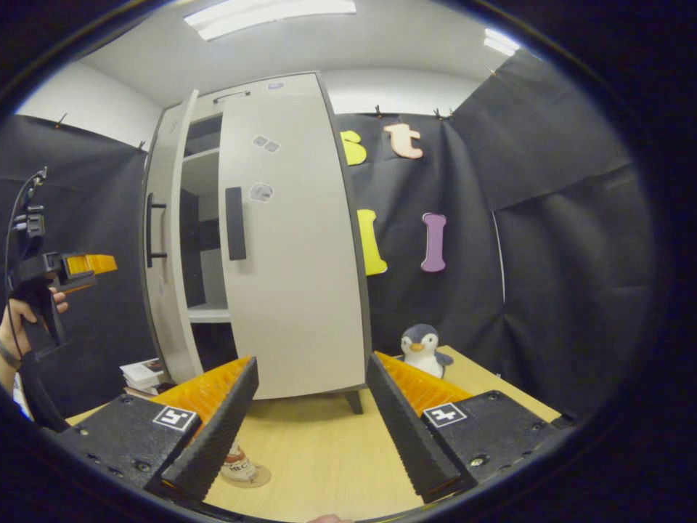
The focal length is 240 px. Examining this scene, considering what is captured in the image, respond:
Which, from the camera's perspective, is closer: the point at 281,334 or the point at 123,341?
the point at 281,334

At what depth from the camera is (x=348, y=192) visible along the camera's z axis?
45.5 cm

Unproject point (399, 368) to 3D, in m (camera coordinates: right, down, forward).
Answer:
(0.034, 0.072, 0.125)

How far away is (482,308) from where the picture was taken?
983 millimetres

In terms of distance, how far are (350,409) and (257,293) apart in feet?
1.506

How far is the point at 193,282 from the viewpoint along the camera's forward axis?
634mm

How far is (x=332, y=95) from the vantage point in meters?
1.127

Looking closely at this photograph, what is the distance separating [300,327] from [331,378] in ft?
0.477

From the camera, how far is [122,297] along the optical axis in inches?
24.54

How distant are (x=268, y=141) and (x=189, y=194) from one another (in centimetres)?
42.1

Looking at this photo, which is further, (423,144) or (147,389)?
(423,144)

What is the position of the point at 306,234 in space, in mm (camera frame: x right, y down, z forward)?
(-77, -58, 425)

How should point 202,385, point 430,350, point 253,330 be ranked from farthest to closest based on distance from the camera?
point 430,350
point 253,330
point 202,385

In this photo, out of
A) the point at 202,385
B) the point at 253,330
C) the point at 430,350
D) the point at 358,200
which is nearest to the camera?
the point at 202,385

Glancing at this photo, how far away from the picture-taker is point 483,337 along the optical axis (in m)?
0.978

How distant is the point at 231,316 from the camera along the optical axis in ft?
1.220

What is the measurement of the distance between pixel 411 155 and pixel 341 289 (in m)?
0.909

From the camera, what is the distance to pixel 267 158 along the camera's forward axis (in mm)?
415

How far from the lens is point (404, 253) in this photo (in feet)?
3.202

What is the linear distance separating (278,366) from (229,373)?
327mm

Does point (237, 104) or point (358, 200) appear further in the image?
point (358, 200)

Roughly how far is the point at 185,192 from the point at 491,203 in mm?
1259

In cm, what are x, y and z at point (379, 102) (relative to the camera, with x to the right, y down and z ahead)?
(25.0, -110.6, 111.4)
